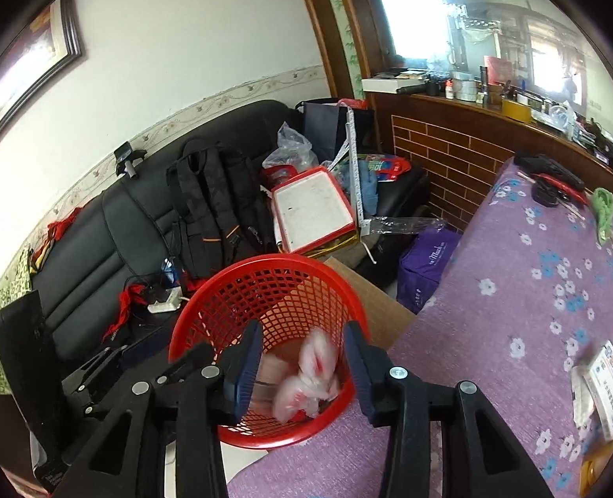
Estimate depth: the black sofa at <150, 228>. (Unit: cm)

81.9 centimeters

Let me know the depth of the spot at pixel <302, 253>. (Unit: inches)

26.0 inches

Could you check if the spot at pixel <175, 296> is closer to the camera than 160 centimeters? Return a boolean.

True

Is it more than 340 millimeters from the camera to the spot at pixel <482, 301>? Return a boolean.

False

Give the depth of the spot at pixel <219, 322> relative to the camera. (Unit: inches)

11.2 inches

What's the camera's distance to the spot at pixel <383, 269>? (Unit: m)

0.800 meters

